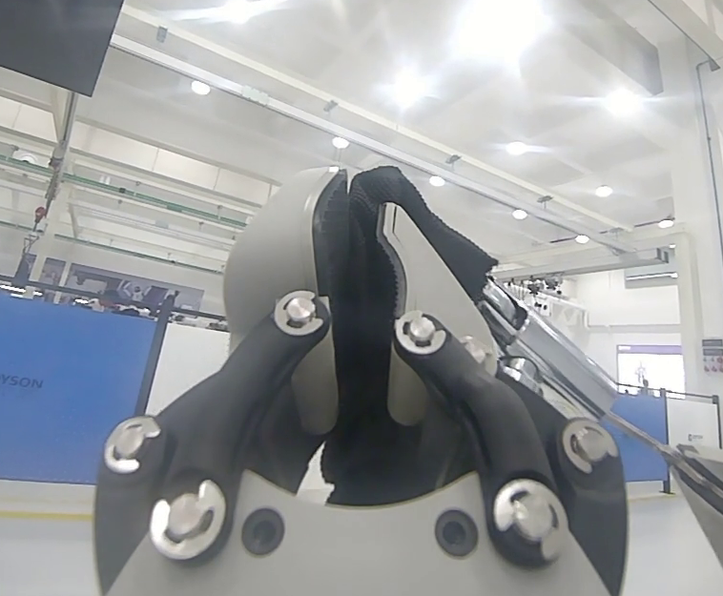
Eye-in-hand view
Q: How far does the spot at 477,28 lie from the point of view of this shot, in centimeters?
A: The depth is 463.9 cm.
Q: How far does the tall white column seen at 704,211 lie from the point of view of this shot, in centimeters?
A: The depth is 577.7 cm.
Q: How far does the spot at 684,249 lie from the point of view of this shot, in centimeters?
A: The depth is 611.6 cm.
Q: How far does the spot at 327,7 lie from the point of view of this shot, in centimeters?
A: The depth is 453.6 cm.
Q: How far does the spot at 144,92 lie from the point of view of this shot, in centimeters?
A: The depth is 567.0 cm.
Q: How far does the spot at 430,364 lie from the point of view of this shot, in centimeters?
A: The depth is 8.8 cm.
